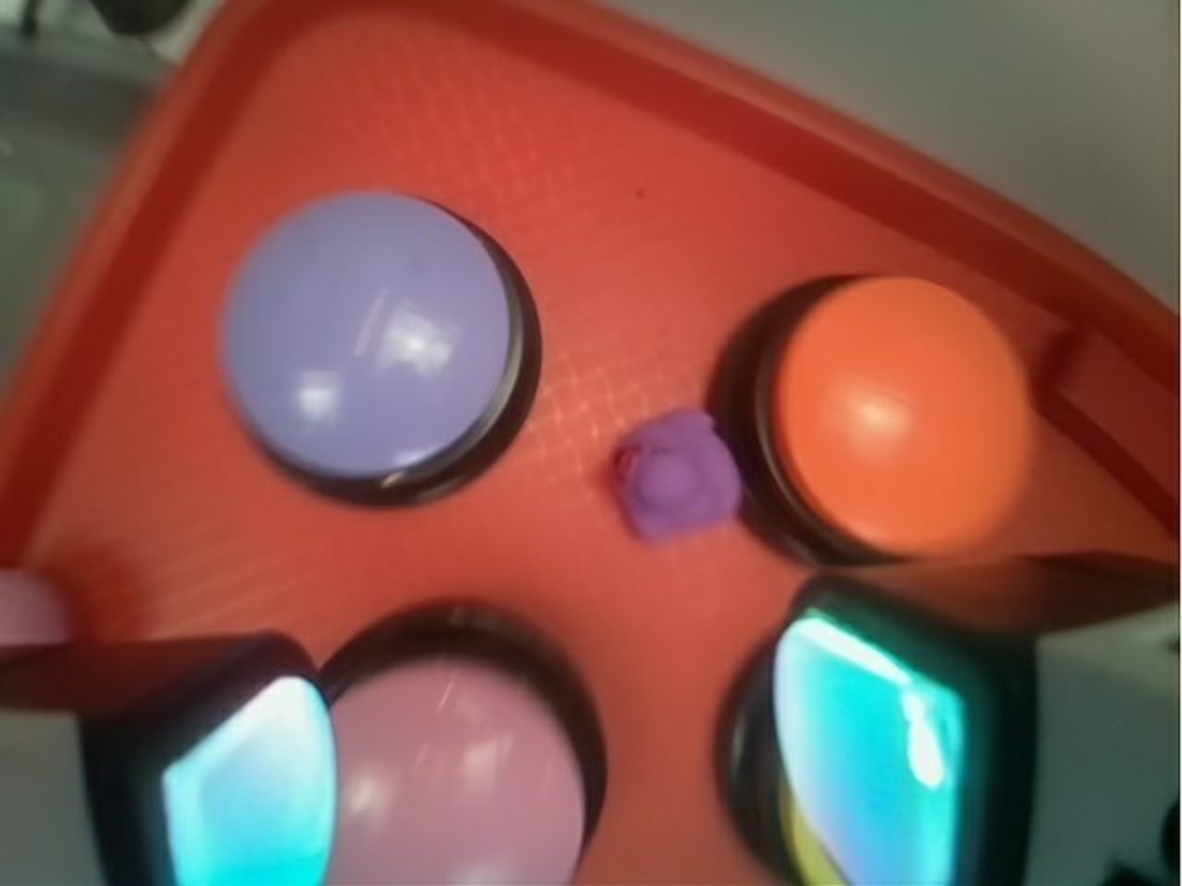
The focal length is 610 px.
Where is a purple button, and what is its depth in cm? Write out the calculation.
Pixel: (366, 344)
Edge pixels: (224, 342), (523, 342)
Size in the image = 523 - 224 = 299 px
Actual size ~ 7.3 cm
Distance from the camera = focal length * actual size / size in the image = 610 * 7.3 / 299 = 14.9 cm
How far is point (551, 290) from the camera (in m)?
0.18
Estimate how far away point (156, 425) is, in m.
0.17
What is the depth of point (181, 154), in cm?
16.9
